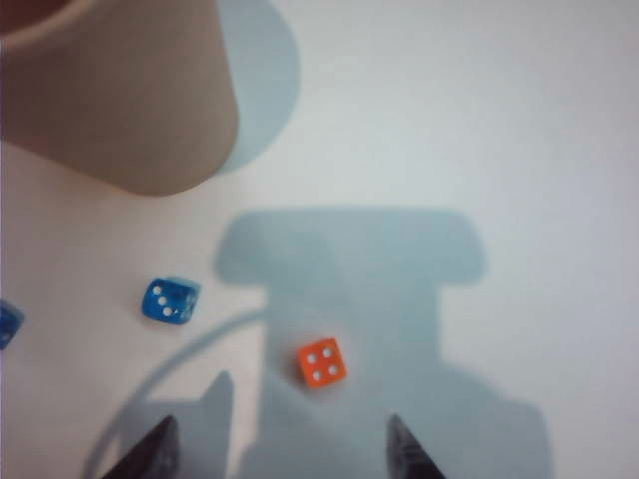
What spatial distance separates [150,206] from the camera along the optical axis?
0.152m

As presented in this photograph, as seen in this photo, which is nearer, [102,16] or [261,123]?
[102,16]

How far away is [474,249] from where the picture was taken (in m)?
0.149

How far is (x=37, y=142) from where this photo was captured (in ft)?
0.307

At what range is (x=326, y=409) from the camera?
0.457 ft

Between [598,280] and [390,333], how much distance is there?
0.228 ft

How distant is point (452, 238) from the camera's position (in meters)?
0.150

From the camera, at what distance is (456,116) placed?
15.9cm

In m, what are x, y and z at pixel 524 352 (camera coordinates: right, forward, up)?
(0.063, 0.143, -0.036)

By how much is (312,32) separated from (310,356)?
0.114 metres

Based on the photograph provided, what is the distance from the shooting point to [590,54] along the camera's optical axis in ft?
0.536

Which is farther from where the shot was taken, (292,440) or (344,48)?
(344,48)

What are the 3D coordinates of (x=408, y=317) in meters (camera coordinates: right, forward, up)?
(0.027, 0.145, -0.025)

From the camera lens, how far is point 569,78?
0.530 feet

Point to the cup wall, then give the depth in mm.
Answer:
(120,99), 84 mm

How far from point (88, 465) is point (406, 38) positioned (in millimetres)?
175

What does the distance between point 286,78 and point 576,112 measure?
0.102 m

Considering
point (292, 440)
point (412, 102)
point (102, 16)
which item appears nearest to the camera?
point (102, 16)

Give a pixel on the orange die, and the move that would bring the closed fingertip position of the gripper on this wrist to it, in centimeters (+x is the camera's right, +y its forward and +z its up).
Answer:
(321,363), offset (0.8, 3.6, 0.1)
